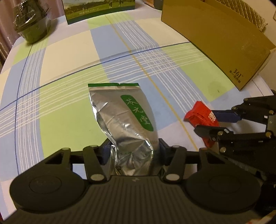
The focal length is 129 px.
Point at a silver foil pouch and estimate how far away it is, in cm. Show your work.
Location: (120, 112)
Edges: (104, 133), (154, 119)
Size in the image = √((154 - 104)² + (133 - 119)²) = 52 px
Actual size ≈ 5.8 cm
Distance from the camera = focal length · actual size / size in the image = 129 · 5.8 / 52 = 14.4 cm
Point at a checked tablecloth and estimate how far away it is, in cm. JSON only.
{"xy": [69, 56], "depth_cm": 25.4}
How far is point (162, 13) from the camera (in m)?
0.33
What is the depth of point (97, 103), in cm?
14.6
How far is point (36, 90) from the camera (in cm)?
20.8
